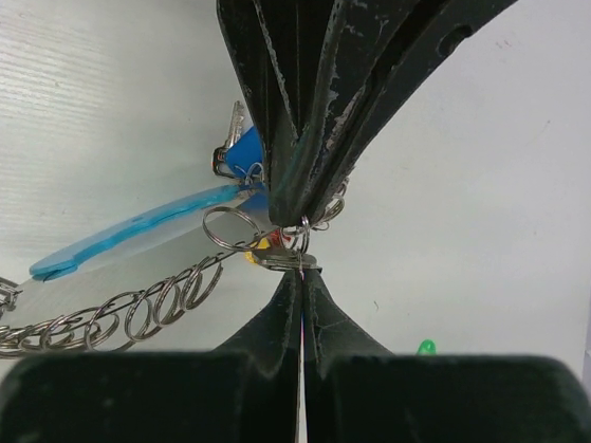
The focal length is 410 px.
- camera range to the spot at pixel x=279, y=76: 118 mm
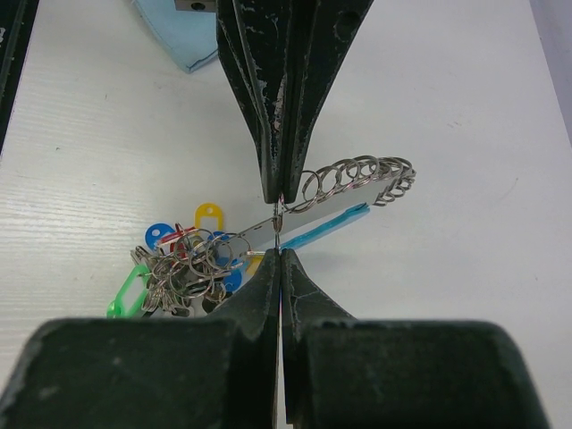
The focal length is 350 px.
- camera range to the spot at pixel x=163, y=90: 302 mm
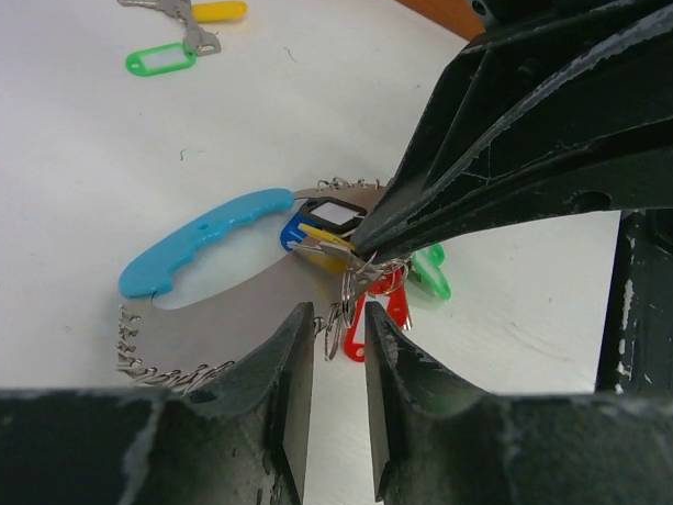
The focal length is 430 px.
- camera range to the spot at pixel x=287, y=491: 70 mm
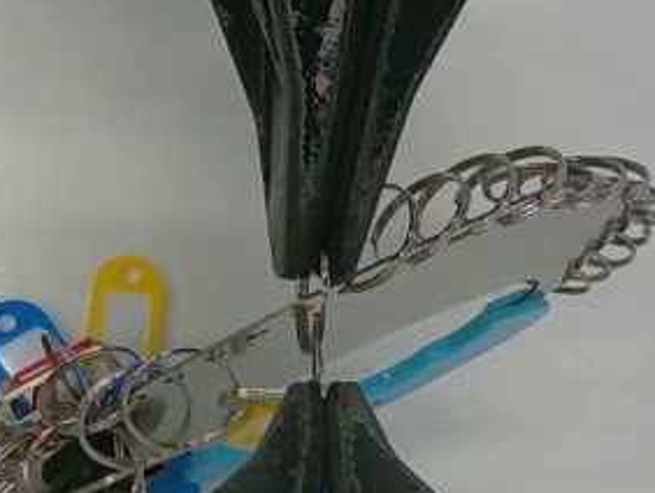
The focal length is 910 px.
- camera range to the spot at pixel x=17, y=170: 277 mm
